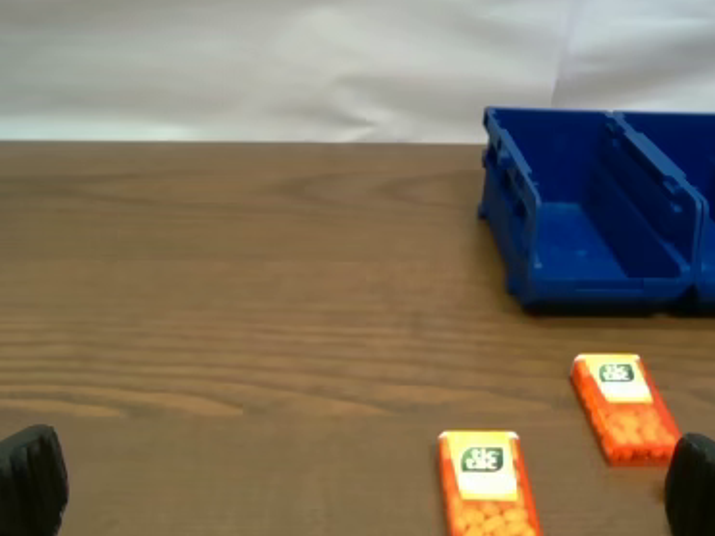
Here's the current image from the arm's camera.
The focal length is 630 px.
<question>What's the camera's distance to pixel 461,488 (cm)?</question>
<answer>Somewhere near 28 cm.</answer>
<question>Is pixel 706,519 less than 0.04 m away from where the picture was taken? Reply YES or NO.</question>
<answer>NO.</answer>
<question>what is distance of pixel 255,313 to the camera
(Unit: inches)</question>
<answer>Pixel 255,313 sits about 16 in away.</answer>
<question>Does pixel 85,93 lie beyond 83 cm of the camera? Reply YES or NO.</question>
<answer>NO.</answer>
